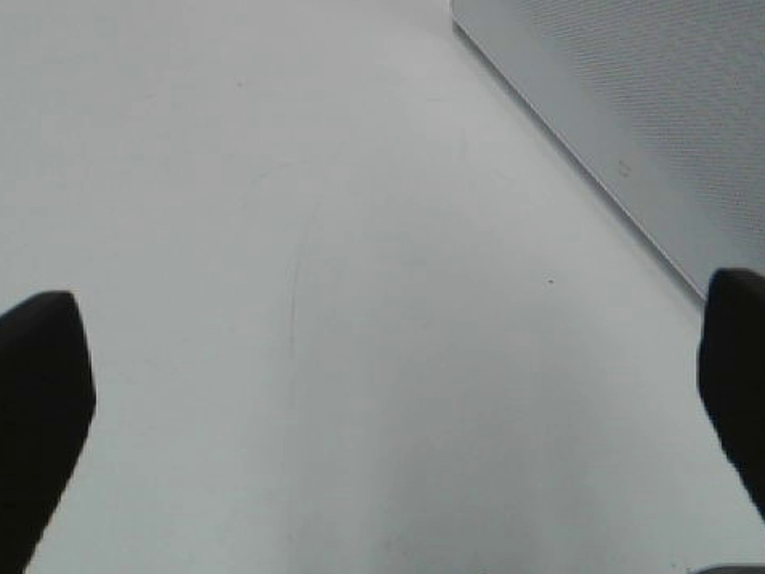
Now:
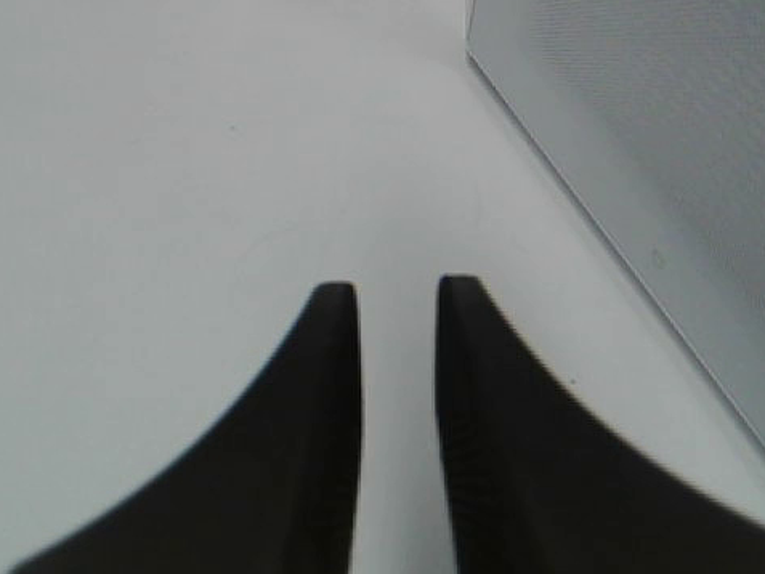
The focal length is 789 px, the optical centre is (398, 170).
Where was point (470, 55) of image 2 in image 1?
[455, 21]
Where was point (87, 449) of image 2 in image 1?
[107, 343]
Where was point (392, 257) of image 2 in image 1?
[385, 186]
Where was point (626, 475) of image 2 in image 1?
on the gripper
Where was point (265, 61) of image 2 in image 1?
[268, 32]
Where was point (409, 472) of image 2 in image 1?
[403, 358]
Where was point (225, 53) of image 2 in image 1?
[232, 26]
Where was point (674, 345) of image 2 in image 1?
[645, 253]
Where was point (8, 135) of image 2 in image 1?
[36, 93]
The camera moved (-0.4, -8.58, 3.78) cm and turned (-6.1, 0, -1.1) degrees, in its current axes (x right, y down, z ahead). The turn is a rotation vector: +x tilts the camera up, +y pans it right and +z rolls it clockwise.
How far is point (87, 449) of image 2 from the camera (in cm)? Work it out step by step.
Match in image 1: (107, 343)
Lens distortion: small
Without the rotation = (107, 343) rotated by (6.1, 0, 1.1) degrees = (110, 251)
Shift in y = 251 − 449 = -198 px
Pixels from centre = 251 − 170 = 81 px
Depth = (focal length × move down − pixels from centre × move ahead) / shift = (789 × (-8.58) − 81 × 3.78) / (-198) = (-6769.62 − 306.18) / (-198) = -7075.8 / (-198) = 35.7 cm
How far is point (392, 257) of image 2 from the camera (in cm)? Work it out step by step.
Match in image 1: (385, 186)
Lens distortion: small
Without the rotation = (385, 186) rotated by (6.1, 0, 1.1) degrees = (385, 102)
Shift in y = 102 − 257 = -155 px
Pixels from centre = 102 − 170 = -68 px
Depth = (focal length × move down − pixels from centre × move ahead) / shift = (789 × (-8.58) − (-68) × 3.78) / (-155) = (-6769.62 − (-257.04)) / (-155) = -6512.58 / (-155) = 42.0 cm
